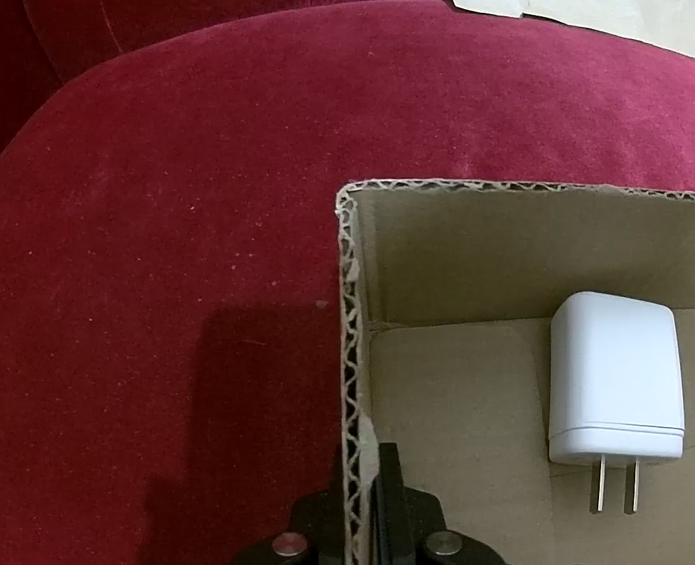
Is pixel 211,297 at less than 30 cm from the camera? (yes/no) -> yes
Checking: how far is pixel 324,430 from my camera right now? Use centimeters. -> around 13.1 cm
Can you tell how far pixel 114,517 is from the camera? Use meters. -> around 0.119 m
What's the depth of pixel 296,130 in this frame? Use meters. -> around 0.213 m
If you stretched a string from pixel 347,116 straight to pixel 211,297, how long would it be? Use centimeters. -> around 11.8 cm
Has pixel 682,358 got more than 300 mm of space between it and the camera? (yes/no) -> no
